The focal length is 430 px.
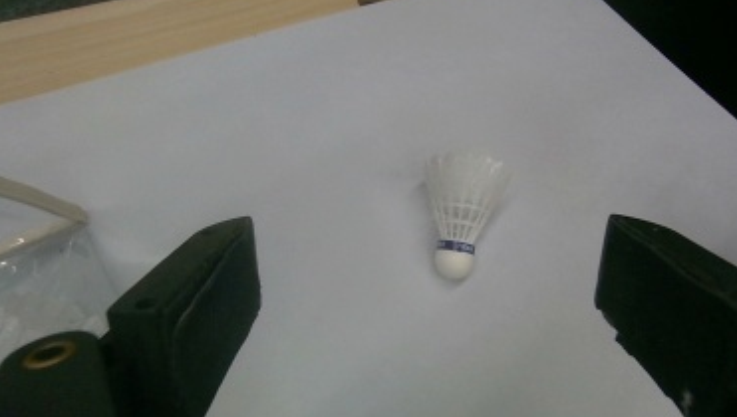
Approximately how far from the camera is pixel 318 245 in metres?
0.289

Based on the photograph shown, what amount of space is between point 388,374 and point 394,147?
0.553 feet

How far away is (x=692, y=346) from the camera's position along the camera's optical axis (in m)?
0.067

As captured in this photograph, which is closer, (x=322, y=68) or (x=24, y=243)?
(x=24, y=243)

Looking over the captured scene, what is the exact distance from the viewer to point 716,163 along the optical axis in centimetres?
40.5

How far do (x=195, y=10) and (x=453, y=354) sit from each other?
37.0 cm

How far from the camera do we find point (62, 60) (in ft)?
1.131

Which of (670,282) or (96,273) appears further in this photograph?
(96,273)

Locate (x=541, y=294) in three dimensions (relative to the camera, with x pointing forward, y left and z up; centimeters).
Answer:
(30.3, -12.4, -6.2)

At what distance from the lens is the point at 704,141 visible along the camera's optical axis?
0.418 m

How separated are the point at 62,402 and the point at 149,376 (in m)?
0.012

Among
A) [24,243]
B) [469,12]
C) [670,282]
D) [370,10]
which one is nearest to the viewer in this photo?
[670,282]

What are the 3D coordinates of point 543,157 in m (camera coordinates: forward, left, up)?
(0.365, -0.151, 0.044)

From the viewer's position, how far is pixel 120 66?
0.352 m

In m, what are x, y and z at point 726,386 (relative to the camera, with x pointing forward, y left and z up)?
(0.062, -0.054, -0.027)

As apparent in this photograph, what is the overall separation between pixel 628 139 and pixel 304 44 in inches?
12.27

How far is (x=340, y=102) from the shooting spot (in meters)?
0.350

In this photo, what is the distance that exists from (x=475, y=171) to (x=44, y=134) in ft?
0.933

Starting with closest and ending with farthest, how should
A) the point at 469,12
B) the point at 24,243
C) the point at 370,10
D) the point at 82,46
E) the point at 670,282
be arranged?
the point at 670,282, the point at 24,243, the point at 82,46, the point at 370,10, the point at 469,12

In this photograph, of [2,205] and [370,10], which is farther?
[370,10]

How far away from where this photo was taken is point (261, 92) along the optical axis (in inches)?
13.35

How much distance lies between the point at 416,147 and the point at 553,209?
0.121m

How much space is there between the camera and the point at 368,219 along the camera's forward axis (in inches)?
12.00
